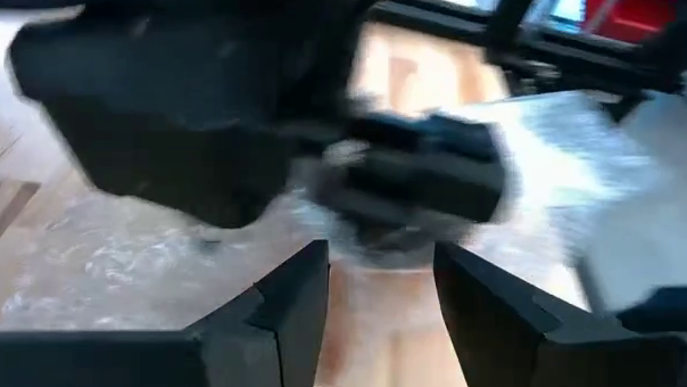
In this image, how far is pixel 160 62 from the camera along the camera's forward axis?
79 mm

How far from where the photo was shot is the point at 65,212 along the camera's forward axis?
22.3cm

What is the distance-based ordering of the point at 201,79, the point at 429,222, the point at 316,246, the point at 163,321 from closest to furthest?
the point at 201,79 → the point at 316,246 → the point at 429,222 → the point at 163,321

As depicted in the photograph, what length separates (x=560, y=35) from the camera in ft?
1.619

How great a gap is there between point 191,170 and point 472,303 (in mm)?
70

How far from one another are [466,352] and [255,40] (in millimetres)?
88

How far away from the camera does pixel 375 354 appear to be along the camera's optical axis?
20.6 cm

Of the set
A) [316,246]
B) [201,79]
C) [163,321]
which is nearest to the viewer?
[201,79]

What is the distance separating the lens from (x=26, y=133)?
0.253 m

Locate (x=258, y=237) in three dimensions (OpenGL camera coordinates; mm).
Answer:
(-54, -28, -239)

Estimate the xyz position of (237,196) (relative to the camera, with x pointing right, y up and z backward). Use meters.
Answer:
(-0.025, -0.001, -0.089)

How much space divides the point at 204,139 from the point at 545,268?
0.884 feet

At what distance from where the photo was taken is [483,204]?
124mm

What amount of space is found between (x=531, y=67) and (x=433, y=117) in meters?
0.415

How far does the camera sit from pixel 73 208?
0.225m

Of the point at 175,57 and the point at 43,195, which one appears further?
the point at 43,195

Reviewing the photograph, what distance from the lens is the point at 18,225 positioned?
21.2cm

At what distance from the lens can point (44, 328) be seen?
18.2cm

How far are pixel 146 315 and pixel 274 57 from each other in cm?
16.9

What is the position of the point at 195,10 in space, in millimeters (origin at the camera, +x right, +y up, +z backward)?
(-35, 43, -86)

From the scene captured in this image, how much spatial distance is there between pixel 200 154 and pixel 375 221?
0.070 m

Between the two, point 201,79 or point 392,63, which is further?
point 392,63

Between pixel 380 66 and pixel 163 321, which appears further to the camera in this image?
pixel 380 66
